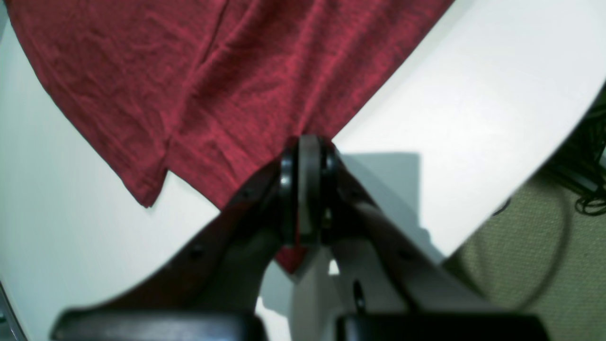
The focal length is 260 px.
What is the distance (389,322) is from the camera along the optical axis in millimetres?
39

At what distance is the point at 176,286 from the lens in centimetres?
5.2

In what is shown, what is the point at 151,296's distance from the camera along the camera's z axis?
0.164 feet

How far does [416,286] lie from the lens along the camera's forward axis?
0.178ft
